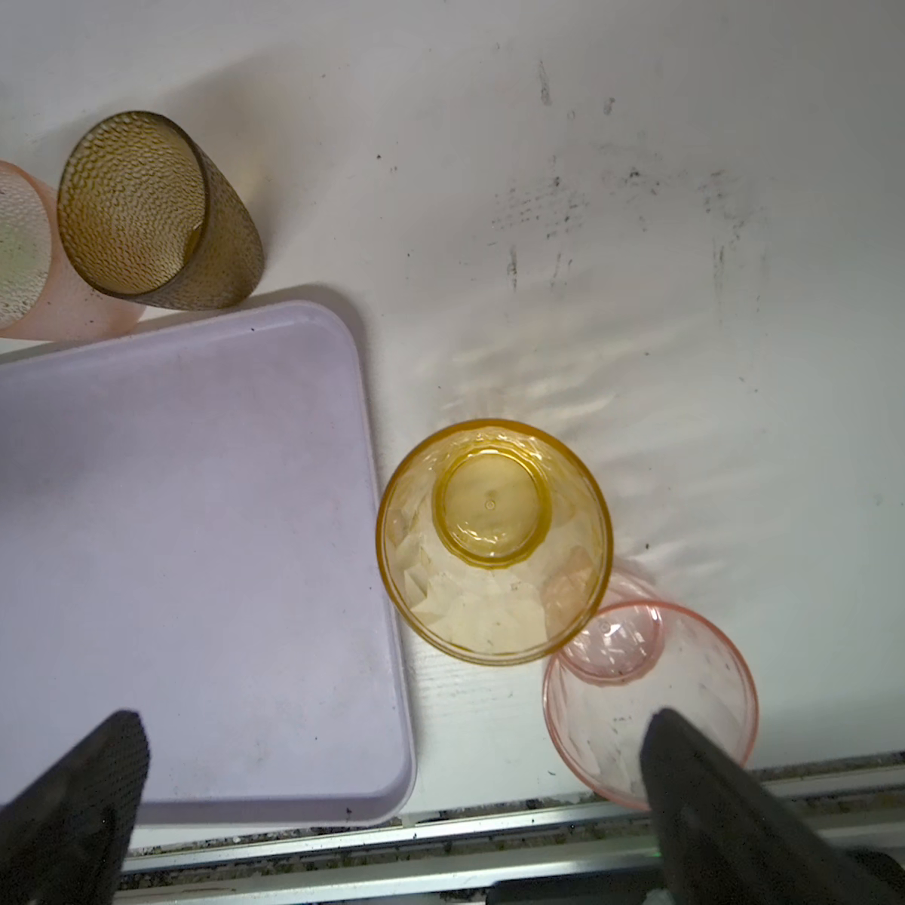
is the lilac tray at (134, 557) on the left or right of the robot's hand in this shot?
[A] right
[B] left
[B] left
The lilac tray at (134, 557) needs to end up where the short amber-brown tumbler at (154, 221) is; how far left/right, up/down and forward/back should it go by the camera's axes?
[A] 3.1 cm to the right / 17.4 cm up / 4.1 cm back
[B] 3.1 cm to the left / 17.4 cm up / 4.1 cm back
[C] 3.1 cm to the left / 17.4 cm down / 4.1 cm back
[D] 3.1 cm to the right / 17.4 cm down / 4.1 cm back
[A] 3.1 cm to the right / 17.4 cm up / 4.1 cm back
